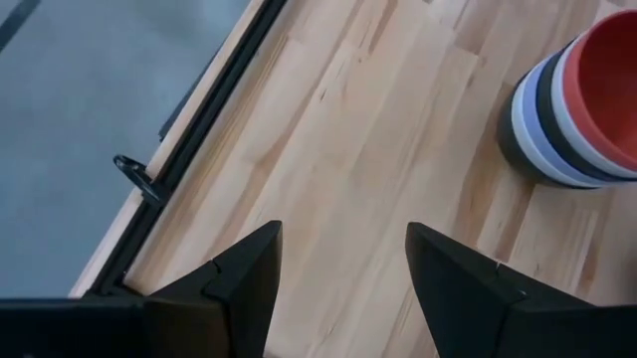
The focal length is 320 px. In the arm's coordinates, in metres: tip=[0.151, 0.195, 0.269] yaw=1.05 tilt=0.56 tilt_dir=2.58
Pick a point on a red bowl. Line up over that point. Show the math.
Red bowl: at (600, 71)
Spot straight below the gripper: (324, 248)
Offset right in the picture ≈ 0.278 m
Offset up in the picture ≈ 0.172 m
Picture right, in the arm's axes = (cos(yaw), sin(yaw)) = (cos(1.05), sin(1.05)) = (0.498, 0.867)
Picture up, in the arm's axes = (-sin(yaw), cos(yaw)) = (-0.867, 0.498)
Move = offset right × picture right + offset up × picture up = 0.278 × (0.498, 0.867) + 0.172 × (-0.867, 0.498) = (-0.011, 0.327) m
Target = tip + move = (0.151, 0.195) + (-0.011, 0.327) = (0.140, 0.522) m
Length of the move = √((-0.011)² + 0.327²) = 0.327 m
Lined up before moving (within 0.02 m)? 0.327 ≥ 0.02, so no
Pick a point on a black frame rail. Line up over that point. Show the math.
Black frame rail: at (106, 286)
Spot straight below the gripper: (324, 248)
Offset right in the picture ≈ -0.245 m
Offset up in the picture ≈ -0.043 m
Picture right, in the arm's axes = (cos(yaw), sin(yaw)) = (cos(1.05), sin(1.05)) = (0.498, 0.867)
Picture up, in the arm's axes = (-sin(yaw), cos(yaw)) = (-0.867, 0.498)
Move = offset right × picture right + offset up × picture up = -0.245 × (0.498, 0.867) + (-0.043) × (-0.867, 0.498) = (-0.085, -0.234) m
Target = tip + move = (0.151, 0.195) + (-0.085, -0.234) = (0.066, -0.039) m
Length of the move = √((-0.085)² + (-0.234)²) = 0.249 m
Lined up before moving (within 0.02 m)? 0.249 ≥ 0.02, so no
